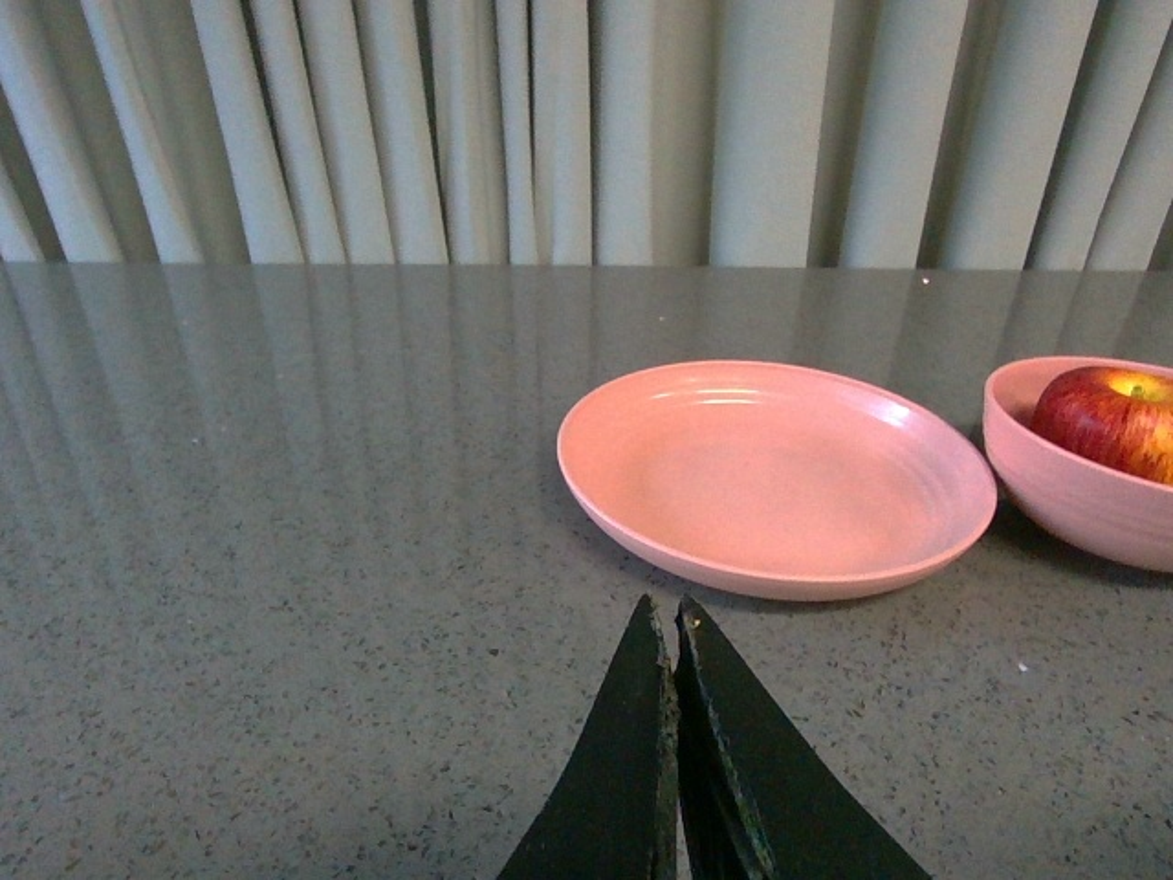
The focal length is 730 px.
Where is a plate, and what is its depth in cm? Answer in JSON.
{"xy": [776, 481], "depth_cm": 35.6}
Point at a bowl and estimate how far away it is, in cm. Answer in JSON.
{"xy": [1096, 508], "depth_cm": 27.1}
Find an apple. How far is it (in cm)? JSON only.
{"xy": [1109, 413], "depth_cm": 29.9}
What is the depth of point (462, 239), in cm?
70.8
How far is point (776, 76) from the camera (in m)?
0.627
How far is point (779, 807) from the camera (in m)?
0.064
